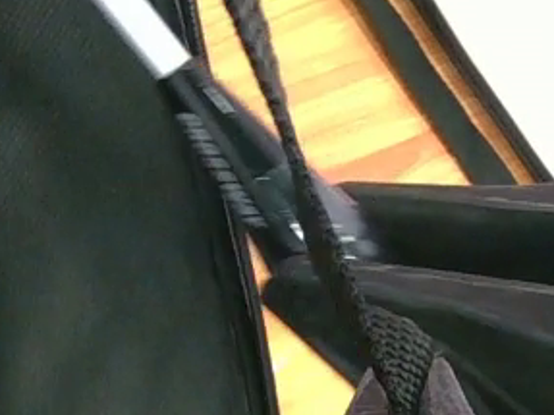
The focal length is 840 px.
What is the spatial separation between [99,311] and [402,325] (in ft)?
0.441

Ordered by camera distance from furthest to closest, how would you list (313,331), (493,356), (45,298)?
1. (45,298)
2. (313,331)
3. (493,356)

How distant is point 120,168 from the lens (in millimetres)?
264

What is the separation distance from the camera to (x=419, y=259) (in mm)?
185

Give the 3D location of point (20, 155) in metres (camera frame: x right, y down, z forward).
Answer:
(-0.071, -0.014, 0.251)

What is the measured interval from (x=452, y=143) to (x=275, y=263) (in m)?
0.195

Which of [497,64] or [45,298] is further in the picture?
[497,64]

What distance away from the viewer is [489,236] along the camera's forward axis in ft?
0.573

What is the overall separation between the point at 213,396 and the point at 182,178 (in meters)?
0.073

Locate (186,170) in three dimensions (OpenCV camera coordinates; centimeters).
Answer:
(-2.7, -1.1, 27.2)

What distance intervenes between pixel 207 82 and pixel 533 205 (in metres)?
0.071

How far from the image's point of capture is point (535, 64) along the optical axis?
0.353m

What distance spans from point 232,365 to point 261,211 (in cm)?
12.3

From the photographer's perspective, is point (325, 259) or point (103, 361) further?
point (103, 361)

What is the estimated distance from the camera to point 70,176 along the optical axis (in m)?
0.258

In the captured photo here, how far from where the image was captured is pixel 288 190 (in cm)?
17.3

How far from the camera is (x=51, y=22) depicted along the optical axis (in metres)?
0.255

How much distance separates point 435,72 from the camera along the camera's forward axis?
345 mm

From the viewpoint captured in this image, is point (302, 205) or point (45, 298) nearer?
point (302, 205)

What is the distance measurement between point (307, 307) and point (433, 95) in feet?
0.650

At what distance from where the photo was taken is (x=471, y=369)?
154 mm

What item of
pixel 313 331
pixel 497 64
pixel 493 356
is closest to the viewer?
pixel 493 356

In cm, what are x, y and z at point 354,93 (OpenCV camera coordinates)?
(3.1, -4.4, 33.0)
